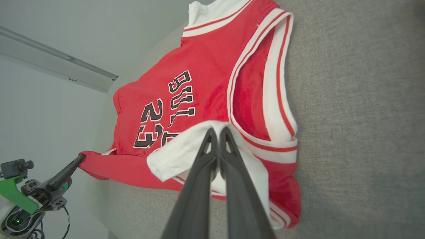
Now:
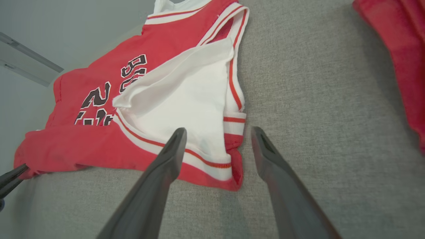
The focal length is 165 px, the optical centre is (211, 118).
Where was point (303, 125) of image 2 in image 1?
[363, 155]
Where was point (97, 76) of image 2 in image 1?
[149, 92]
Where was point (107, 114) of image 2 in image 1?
[164, 130]
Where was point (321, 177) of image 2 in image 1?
[383, 210]
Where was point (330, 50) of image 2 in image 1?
[397, 64]
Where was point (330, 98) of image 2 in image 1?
[397, 126]
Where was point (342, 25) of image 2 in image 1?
[412, 30]
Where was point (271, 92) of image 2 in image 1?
[326, 114]
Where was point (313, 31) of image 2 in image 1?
[375, 38]
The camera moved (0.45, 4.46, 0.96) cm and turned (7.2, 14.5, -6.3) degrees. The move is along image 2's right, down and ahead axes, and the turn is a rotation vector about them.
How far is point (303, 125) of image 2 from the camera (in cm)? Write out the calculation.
In image 1: (363, 155)
Lens distortion: too large to triangulate
Estimated depth ≈ 11.8 cm
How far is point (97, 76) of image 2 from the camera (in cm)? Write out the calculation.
In image 1: (149, 92)
Lens distortion: small
Corrected for the turn = (149, 92) rotated by (-7.2, -14.5, 6.3) degrees = (99, 101)
Disparity in y = 101 − 76 = 25 px
Pixels from centre = 101 − 118 = -17 px
Depth = (focal length × move down − pixels from centre × move ahead) ÷ disparity = (165 × 4.46 − (-17) × 0.96) ÷ 25 = (735.9 − (-16.32)) ÷ 25 = 752.22 ÷ 25 = 30.1 cm
